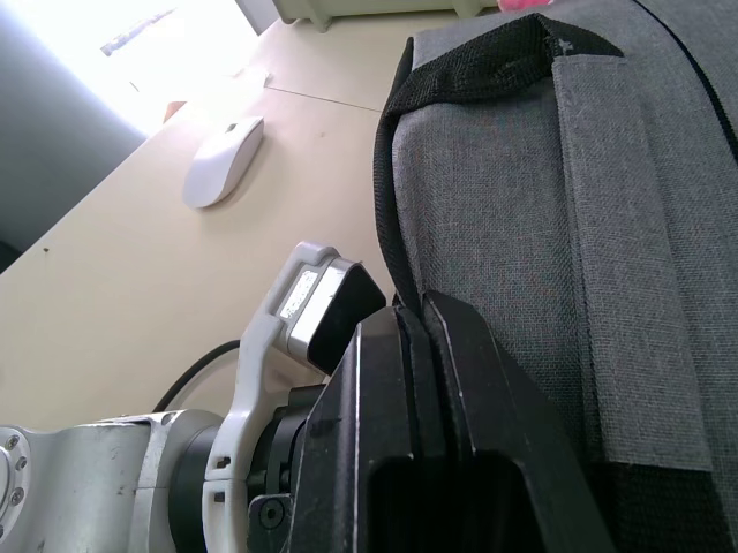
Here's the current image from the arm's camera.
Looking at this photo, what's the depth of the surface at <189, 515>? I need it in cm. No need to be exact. Roughly 13cm.
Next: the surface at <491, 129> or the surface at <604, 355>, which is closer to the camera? The surface at <604, 355>.
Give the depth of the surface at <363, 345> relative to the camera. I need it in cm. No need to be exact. Roughly 7cm.
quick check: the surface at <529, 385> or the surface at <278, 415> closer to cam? The surface at <529, 385>.
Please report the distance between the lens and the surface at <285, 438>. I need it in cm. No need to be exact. Roughly 13cm.
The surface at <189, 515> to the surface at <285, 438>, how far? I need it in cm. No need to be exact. Roughly 4cm.
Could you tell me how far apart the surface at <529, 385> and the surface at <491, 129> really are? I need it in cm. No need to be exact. Roughly 8cm.
